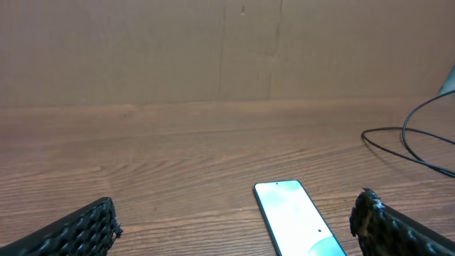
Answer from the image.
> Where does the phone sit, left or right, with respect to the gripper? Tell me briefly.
Measured against the claw, the phone lies right.
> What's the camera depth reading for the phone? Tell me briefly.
The estimated depth of the phone from the camera is 27.7 cm.
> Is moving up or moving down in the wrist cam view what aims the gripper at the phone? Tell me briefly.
For pointing at the phone, the required shift in the wrist image is down.
